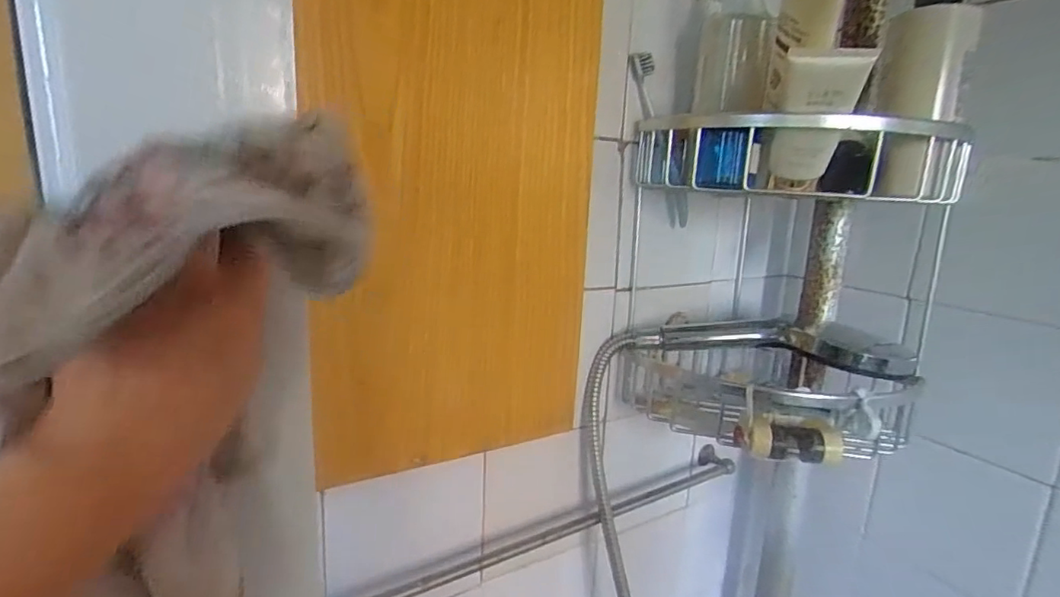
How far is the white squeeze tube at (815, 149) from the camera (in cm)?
44.9
